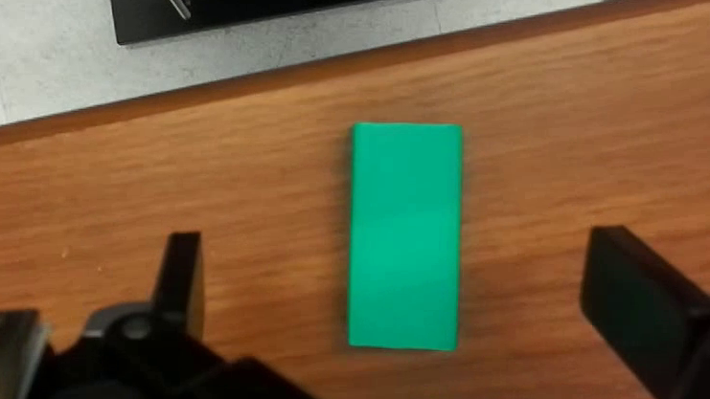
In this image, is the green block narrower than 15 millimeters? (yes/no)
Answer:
No.
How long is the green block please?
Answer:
65 millimeters.
